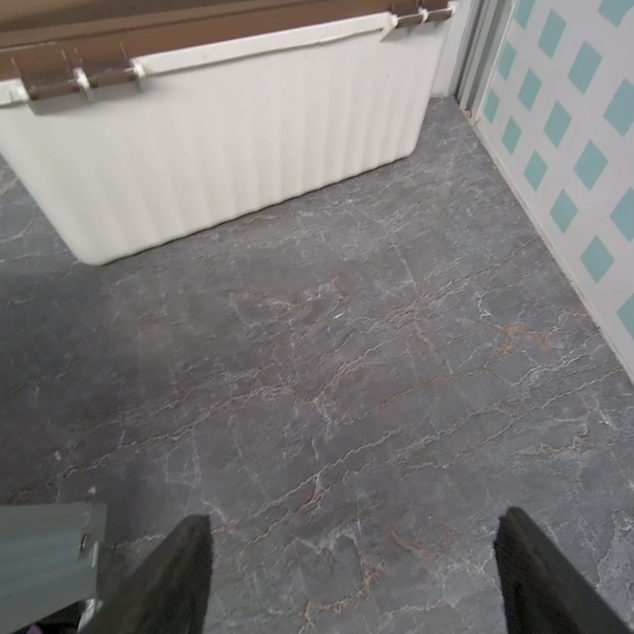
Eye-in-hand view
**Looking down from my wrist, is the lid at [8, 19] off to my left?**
yep

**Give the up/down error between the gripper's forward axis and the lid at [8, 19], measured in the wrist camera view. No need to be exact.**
up: 5 inches

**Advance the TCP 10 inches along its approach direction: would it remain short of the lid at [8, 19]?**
nope

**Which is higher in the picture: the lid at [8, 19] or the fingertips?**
the lid at [8, 19]

